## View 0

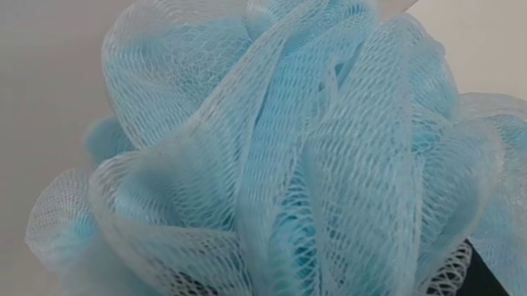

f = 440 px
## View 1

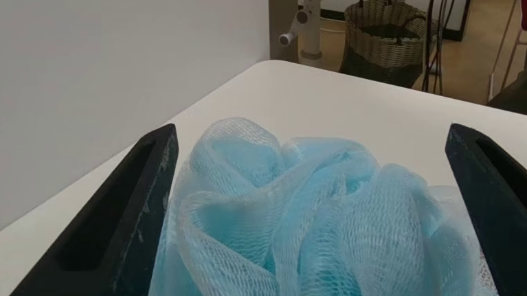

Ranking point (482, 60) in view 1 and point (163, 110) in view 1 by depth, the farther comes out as point (482, 60) in view 1.
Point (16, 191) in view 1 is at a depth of 348 mm.
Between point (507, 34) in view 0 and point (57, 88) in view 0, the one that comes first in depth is point (57, 88) in view 0.
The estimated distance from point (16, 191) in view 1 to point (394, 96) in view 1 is 390 mm.
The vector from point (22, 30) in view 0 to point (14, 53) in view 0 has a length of 13 mm.
